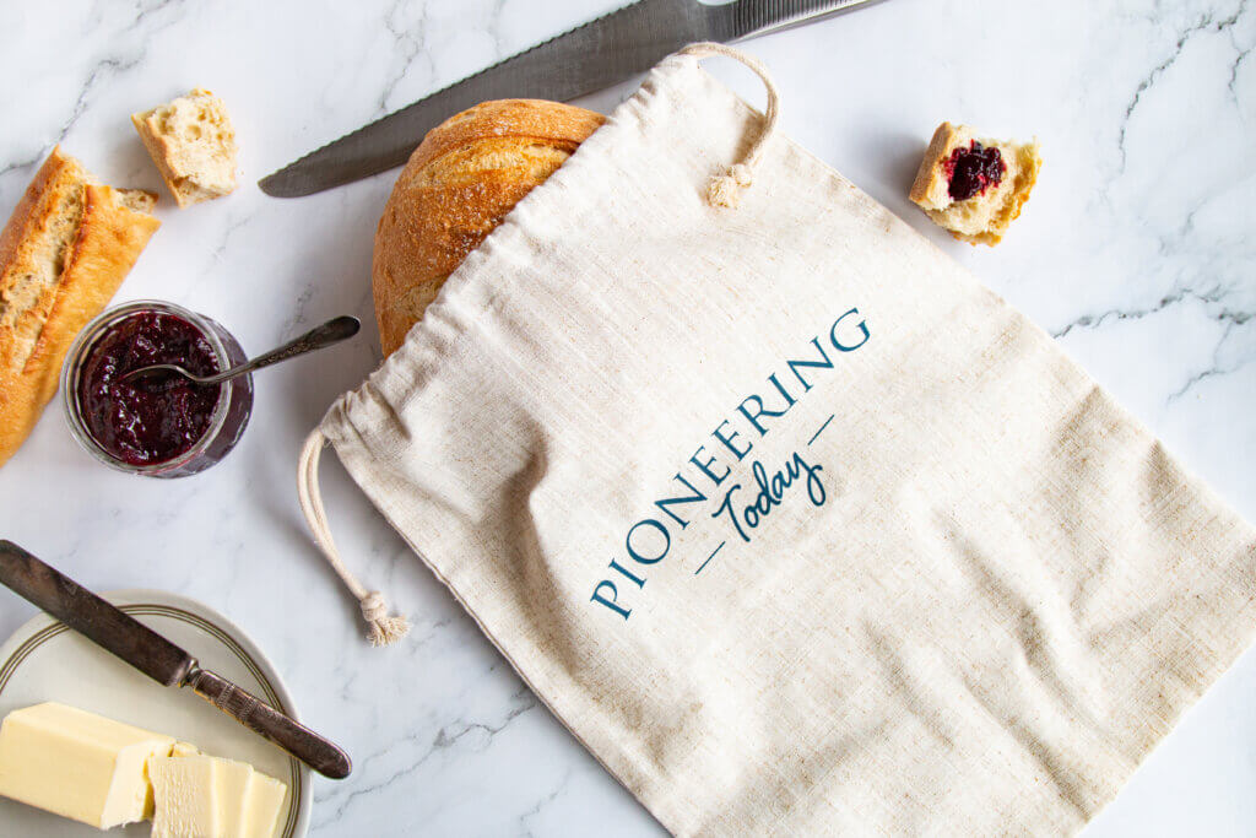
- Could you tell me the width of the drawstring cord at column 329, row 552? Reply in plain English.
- To grasp the drawstring cord at column 329, row 552, the gripper must open about 0.5 centimetres.
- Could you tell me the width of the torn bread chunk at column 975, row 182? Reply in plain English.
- To grasp the torn bread chunk at column 975, row 182, the gripper must open about 5.4 centimetres.
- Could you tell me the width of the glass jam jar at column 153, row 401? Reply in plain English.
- To grasp the glass jam jar at column 153, row 401, the gripper must open about 7.9 centimetres.
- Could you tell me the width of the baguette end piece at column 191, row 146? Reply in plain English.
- To grasp the baguette end piece at column 191, row 146, the gripper must open about 3.9 centimetres.
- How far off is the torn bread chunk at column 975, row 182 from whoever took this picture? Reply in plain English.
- In camera coordinates, the torn bread chunk at column 975, row 182 has a depth of 44.6 centimetres.
